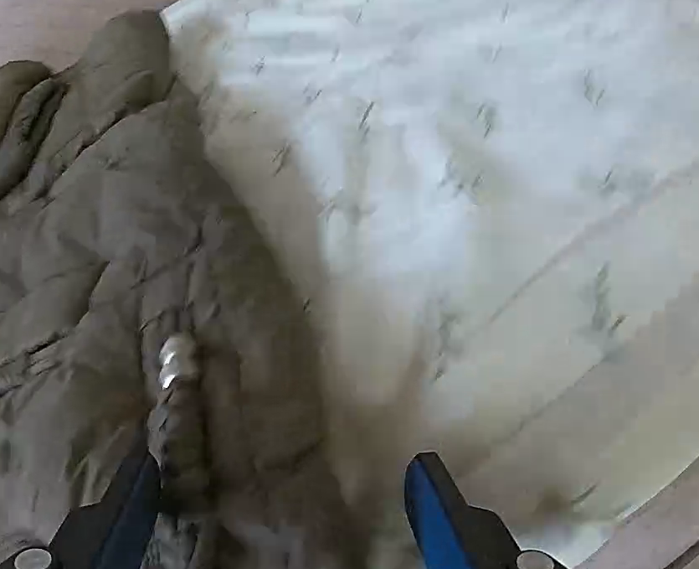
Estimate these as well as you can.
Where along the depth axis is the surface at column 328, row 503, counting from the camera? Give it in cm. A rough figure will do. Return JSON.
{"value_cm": 12}

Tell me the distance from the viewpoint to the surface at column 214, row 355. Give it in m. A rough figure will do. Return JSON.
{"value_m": 0.14}

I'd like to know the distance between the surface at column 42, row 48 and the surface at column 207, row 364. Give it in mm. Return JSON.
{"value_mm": 650}

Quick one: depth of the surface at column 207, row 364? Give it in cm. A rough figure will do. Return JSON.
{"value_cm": 14}

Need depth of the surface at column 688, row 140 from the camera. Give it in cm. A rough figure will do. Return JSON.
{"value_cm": 15}

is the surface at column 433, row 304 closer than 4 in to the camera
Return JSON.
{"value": false}

